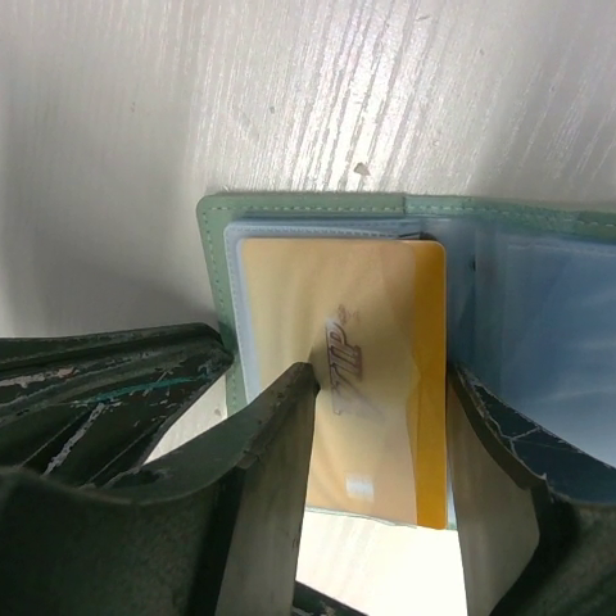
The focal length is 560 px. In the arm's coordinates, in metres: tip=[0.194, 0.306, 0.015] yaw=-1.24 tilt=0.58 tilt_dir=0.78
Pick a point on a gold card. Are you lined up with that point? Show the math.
Gold card: pixel (345, 295)
Going straight down, the gripper lands at: (376, 372)
Gap right in the image ≈ -0.007 m
Gap up in the image ≈ 0.022 m
Image right, in the arm's axes = (cos(yaw), sin(yaw)) = (cos(-1.24), sin(-1.24)) = (0.325, -0.946)
Image up, in the arm's axes = (-sin(yaw), cos(yaw)) = (0.946, 0.325)
Move = gap right × image right + gap up × image up = -0.007 × (0.325, -0.946) + 0.022 × (0.946, 0.325) = (0.019, 0.014) m
Target = tip + move = (0.194, 0.306) + (0.019, 0.014) = (0.213, 0.320) m
Length of the move = √(0.019² + 0.014²) = 0.024 m
Lined up (within 0.02 m)? 0.024 ≥ 0.02, so no
